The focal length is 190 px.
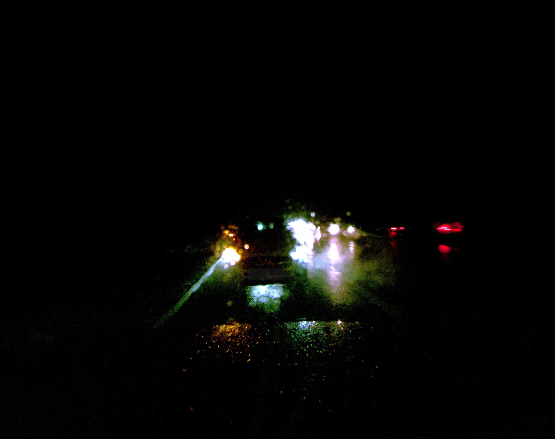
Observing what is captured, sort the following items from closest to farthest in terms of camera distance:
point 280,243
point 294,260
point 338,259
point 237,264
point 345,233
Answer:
point 237,264 → point 294,260 → point 280,243 → point 338,259 → point 345,233

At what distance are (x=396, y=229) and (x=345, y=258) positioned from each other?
1022 inches

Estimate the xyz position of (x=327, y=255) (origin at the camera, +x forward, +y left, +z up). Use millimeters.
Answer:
(6360, -1593, -1090)

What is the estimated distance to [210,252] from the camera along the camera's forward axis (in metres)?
8.93

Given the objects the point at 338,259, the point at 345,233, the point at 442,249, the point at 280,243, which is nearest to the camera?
the point at 280,243

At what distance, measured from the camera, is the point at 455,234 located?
16454 millimetres

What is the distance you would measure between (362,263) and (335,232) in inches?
360

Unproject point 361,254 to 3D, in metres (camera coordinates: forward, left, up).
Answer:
(8.90, -3.78, -1.51)

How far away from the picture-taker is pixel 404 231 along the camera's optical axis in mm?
26364

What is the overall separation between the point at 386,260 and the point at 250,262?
3.11m

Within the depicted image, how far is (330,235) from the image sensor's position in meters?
16.7

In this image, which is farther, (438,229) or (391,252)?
(438,229)

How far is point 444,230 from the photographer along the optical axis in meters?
17.4

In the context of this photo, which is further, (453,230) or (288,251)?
(453,230)

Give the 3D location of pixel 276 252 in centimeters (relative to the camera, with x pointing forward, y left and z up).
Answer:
(408, 3, -65)

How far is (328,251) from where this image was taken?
660 centimetres

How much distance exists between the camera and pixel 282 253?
405 cm

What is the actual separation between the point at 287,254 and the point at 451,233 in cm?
1939

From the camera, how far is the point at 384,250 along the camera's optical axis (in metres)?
4.26

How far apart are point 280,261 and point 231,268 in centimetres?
103

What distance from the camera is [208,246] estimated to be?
1213 cm

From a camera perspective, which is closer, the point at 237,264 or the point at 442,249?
the point at 237,264

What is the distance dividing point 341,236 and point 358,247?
451cm
